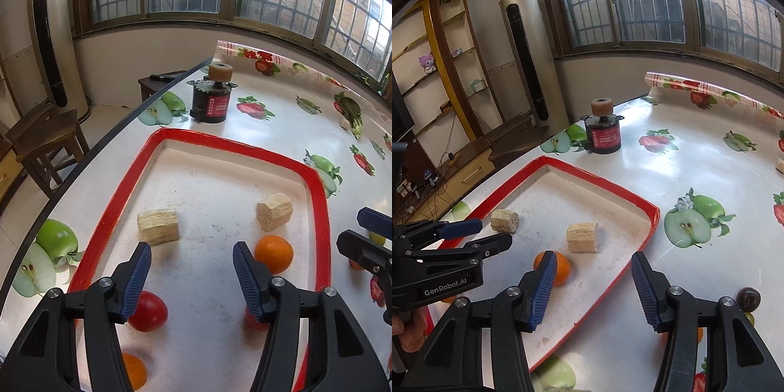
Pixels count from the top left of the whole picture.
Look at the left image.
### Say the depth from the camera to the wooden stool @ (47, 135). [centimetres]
67.5 cm

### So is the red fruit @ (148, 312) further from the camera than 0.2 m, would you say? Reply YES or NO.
NO

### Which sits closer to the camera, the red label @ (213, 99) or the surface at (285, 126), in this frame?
the red label @ (213, 99)

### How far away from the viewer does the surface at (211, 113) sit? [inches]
10.1 in

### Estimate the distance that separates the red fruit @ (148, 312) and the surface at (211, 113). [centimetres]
25.7 cm

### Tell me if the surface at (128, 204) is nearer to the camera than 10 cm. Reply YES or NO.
NO

